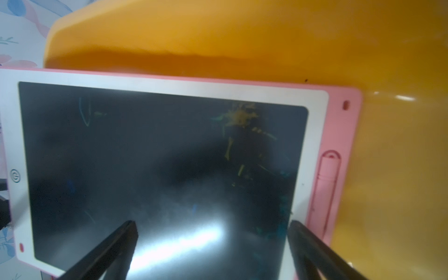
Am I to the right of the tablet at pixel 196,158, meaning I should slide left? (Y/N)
Y
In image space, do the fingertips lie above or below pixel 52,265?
above
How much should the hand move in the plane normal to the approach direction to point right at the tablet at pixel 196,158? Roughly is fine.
left by 0.01 m; up by 0.03 m
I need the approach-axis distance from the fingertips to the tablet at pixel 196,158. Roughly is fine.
around 0.02 m
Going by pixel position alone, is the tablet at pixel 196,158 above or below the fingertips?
above
